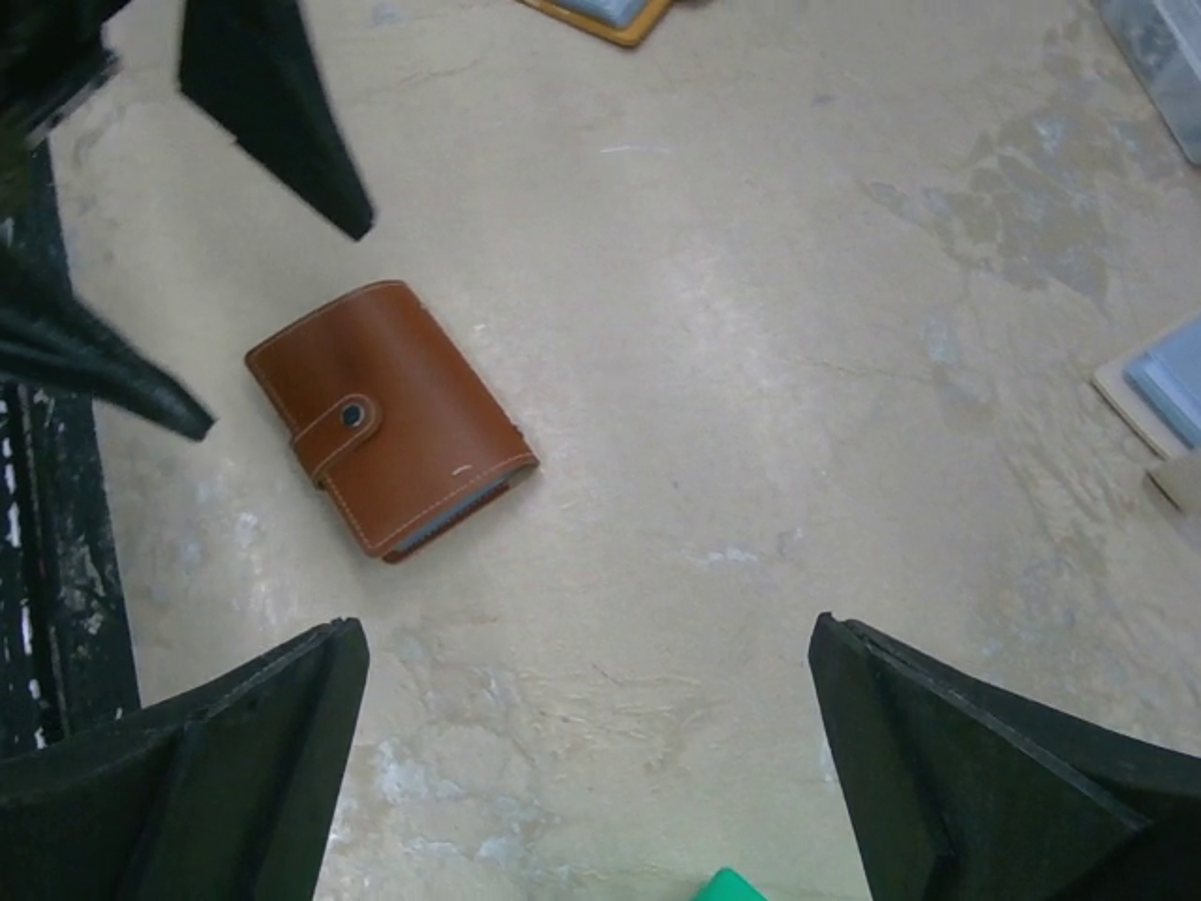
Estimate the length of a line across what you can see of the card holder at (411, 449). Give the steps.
True size: about 7.9 cm
Edge pixels: (306, 474), (464, 356)
Size in the image = sqrt((464 - 306)^2 + (474 - 356)^2) = 197 px
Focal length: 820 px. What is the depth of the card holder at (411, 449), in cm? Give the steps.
Depth = focal length * true size / size in the image = 820 * 7.9 / 197 = 32.9 cm
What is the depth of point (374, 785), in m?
0.299
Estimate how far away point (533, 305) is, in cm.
36.6
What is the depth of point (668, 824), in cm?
29.2
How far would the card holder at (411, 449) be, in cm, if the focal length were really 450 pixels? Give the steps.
Depth = focal length * true size / size in the image = 450 * 7.9 / 197 = 18.0 cm
